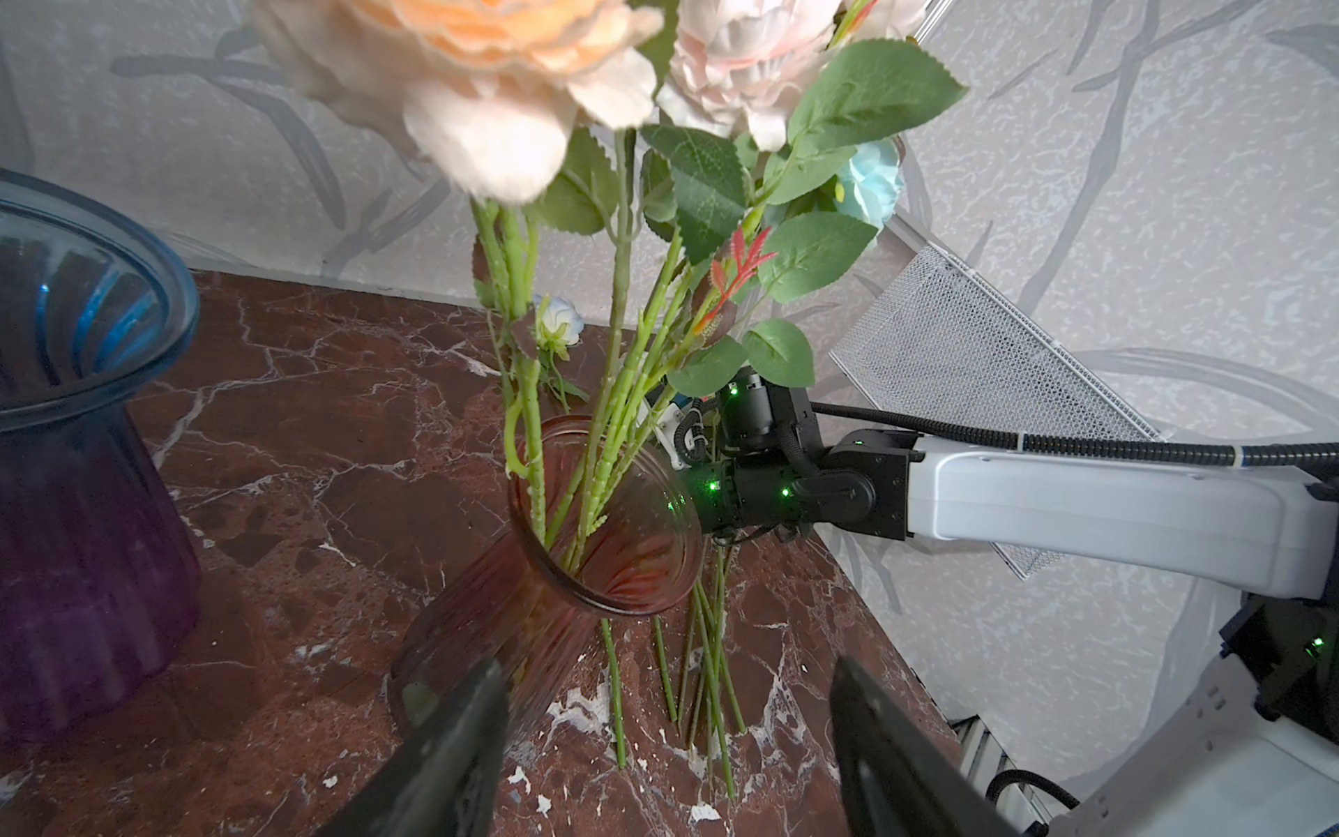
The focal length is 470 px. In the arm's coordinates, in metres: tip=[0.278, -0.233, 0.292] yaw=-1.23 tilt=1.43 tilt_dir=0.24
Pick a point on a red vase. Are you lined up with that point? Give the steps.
Red vase: at (518, 612)
Where the gripper would land if it went straight down: below the image
Error right in the image ≈ -0.002 m
Error up in the image ≈ 0.081 m
Image right, in the arm's axes = (cos(yaw), sin(yaw)) = (cos(-1.23), sin(-1.23)) = (0.334, -0.942)
Image up, in the arm's axes = (-sin(yaw), cos(yaw)) = (0.942, 0.334)
Move = error right × image right + error up × image up = -0.002 × (0.334, -0.942) + 0.081 × (0.942, 0.334) = (0.076, 0.029) m
Goal = tip + move = (0.278, -0.233) + (0.076, 0.029) = (0.354, -0.204) m
Length of the move = √(0.076² + 0.029²) = 0.081 m
Lined up (within 0.02 m)? 0.081 ≥ 0.02, so no
